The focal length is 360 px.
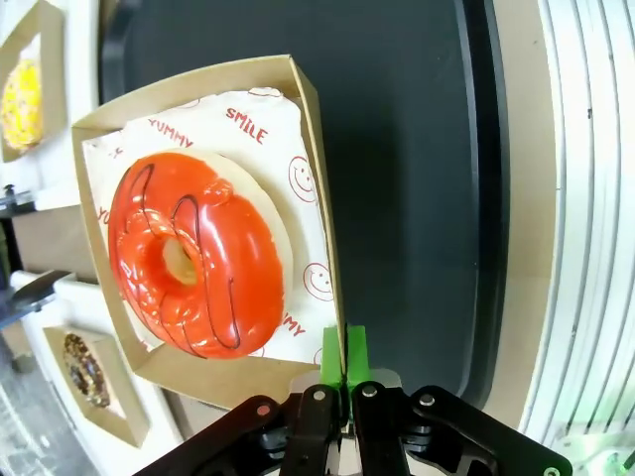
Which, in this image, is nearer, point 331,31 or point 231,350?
point 231,350

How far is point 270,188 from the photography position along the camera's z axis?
0.128 metres

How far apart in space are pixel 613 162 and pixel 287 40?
28.3 cm

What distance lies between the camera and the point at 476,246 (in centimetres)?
17.8

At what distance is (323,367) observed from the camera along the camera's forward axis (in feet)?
0.381

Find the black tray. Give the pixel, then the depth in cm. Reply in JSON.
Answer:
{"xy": [418, 149], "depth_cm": 17.6}

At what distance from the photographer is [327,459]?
0.241 ft

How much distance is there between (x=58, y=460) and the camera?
0.393 meters

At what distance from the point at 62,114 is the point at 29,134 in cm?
4.6

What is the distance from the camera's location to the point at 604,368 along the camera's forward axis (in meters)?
0.278

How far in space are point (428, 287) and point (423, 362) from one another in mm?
51

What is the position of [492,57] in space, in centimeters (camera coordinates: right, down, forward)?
(8.4, -8.9, 14.2)

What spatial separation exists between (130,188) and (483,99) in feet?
0.540

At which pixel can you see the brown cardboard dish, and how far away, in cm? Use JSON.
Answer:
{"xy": [319, 178], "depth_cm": 11.3}

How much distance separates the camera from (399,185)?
0.605 ft

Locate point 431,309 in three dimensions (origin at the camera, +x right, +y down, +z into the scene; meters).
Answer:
(0.065, 0.038, 0.196)

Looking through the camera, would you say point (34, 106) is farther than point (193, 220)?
Yes

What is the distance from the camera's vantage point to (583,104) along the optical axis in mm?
225

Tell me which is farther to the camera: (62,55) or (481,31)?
(62,55)

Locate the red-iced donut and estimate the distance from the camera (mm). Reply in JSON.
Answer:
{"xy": [193, 253], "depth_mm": 121}
